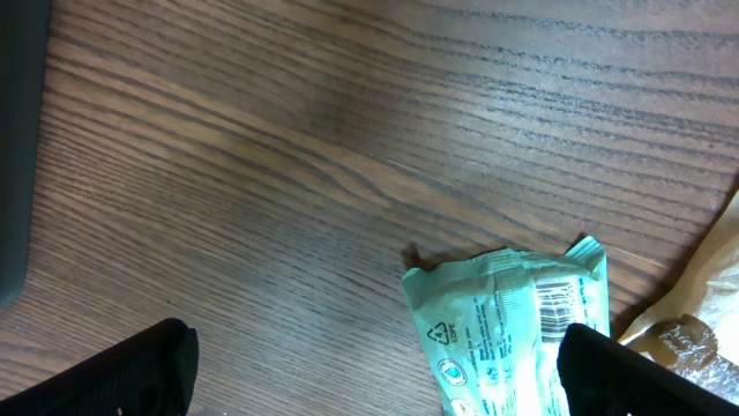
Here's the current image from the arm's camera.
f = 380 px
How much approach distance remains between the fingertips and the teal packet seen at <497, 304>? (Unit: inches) 1.7
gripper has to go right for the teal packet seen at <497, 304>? Yes.
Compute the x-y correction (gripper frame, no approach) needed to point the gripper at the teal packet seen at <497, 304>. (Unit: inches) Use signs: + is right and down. [2.0, 1.0]
